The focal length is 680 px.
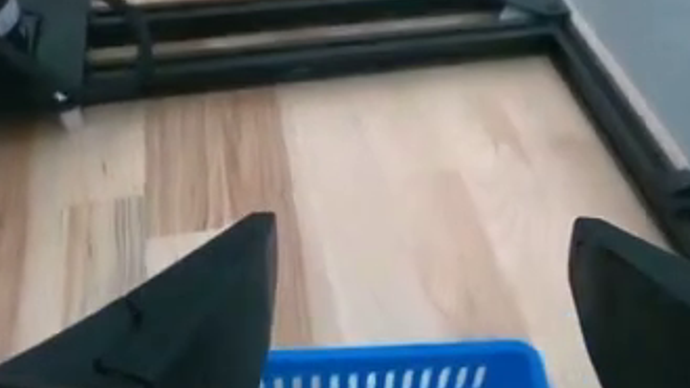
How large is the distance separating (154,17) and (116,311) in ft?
1.30

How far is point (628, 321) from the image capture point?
0.280 feet

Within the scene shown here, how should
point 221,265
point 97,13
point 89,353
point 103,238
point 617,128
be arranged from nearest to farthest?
point 89,353 < point 221,265 < point 103,238 < point 617,128 < point 97,13

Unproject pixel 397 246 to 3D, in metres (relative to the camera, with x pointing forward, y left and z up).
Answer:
(0.347, -0.027, -0.026)

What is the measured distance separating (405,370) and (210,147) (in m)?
0.19

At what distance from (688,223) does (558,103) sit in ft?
0.36

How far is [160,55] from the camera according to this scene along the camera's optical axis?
16.55 inches

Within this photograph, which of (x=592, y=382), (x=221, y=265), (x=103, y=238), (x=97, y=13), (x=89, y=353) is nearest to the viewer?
(x=89, y=353)

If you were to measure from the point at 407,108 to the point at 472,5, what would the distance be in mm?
102

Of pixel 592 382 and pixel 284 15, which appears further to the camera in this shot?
pixel 284 15

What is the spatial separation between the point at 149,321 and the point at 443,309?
263 millimetres

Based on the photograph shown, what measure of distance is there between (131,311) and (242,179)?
0.31m

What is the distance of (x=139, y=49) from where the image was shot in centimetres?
41.2

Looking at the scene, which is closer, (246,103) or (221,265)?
(221,265)

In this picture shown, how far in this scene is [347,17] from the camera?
45.2cm

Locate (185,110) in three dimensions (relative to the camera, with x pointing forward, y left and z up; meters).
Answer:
(0.412, 0.097, 0.051)

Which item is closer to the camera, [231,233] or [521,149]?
[231,233]

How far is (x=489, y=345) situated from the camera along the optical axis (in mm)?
256

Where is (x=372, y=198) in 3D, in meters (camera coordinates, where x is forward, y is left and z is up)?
(0.367, -0.015, -0.002)

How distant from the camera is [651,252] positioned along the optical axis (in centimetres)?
8.7

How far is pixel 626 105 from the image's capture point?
39.8 centimetres

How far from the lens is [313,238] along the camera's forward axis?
13.85 inches

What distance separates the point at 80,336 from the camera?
0.226 feet
